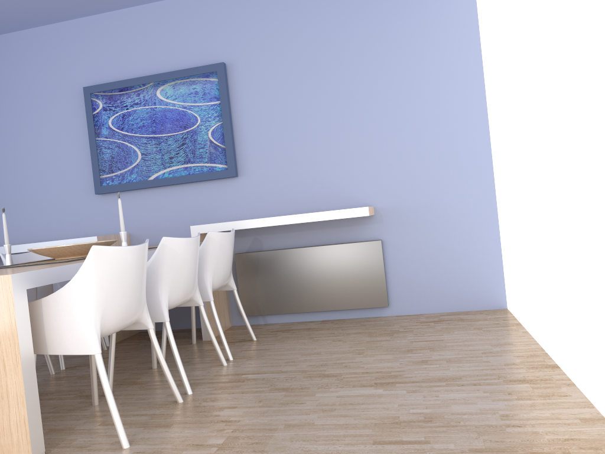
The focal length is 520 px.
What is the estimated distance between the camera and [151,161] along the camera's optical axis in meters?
4.28

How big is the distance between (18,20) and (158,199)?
6.21ft

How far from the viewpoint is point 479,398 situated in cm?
215

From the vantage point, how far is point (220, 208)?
13.9 feet

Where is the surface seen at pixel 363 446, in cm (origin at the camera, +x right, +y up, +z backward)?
(21, -76, -182)

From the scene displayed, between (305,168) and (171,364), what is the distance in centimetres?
176

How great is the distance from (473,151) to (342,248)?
1191 mm

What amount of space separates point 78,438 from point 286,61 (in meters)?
3.00

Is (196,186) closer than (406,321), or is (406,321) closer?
(406,321)

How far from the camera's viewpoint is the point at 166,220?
171 inches

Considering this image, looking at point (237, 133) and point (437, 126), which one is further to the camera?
point (237, 133)

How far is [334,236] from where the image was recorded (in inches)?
160

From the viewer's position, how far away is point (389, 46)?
3.91 meters

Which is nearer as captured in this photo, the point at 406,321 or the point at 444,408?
the point at 444,408

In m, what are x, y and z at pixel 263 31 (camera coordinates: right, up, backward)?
(-0.31, 1.53, -4.11)

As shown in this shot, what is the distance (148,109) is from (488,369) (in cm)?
323

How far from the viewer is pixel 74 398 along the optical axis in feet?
8.98

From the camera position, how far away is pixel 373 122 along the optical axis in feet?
13.0

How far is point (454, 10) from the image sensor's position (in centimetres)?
380

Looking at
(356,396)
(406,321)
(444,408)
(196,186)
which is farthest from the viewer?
(196,186)

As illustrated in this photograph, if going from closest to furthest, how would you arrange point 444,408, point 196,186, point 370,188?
point 444,408 < point 370,188 < point 196,186

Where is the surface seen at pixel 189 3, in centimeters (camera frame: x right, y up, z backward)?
(-91, 180, -423)

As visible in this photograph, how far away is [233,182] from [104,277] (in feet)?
7.17
